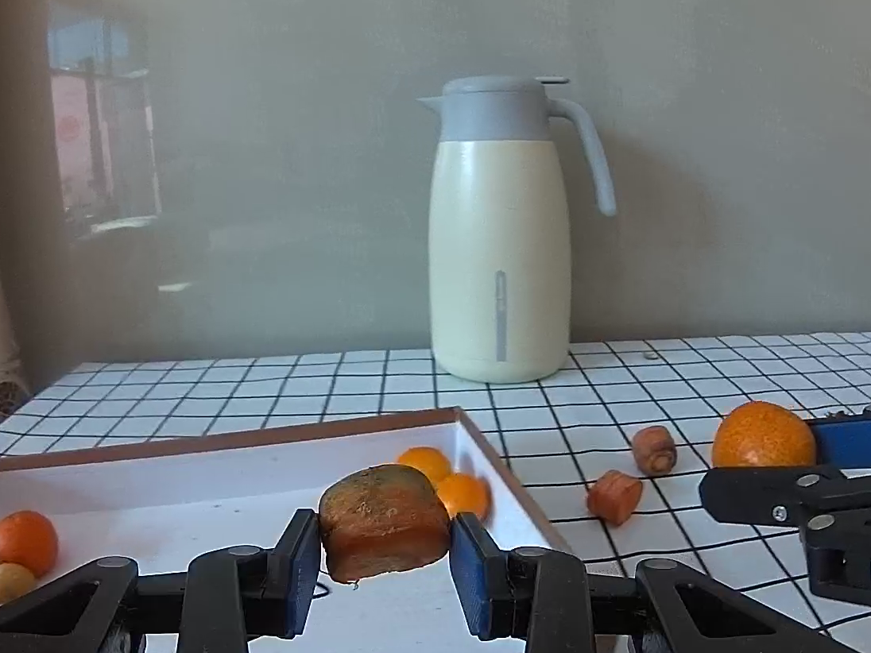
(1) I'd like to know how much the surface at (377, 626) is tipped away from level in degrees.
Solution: 1
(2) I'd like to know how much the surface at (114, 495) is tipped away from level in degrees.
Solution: 84
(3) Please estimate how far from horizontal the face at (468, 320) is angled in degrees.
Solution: 89
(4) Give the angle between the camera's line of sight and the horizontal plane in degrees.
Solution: 17
